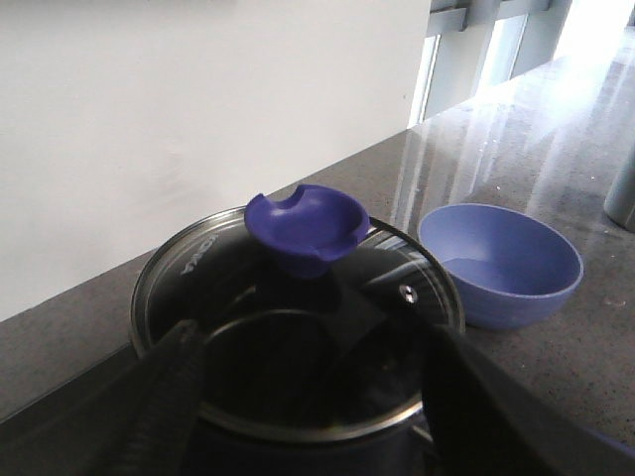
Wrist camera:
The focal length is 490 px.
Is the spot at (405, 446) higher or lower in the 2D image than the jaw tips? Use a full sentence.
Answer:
The spot at (405, 446) is lower in the 2D image.
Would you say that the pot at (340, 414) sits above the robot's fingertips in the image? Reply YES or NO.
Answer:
NO.
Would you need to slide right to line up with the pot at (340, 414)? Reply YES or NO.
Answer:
YES
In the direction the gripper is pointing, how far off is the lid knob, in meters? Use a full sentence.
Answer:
Projected onto the approach axis, the distance from the fingertips to the lid knob comes to 0.130 m.
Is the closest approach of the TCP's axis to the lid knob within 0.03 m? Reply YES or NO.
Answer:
YES
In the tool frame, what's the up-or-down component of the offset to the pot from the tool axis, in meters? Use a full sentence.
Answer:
In the gripper frame, the vertical correction needed to align with the pot is 0.071 m down.
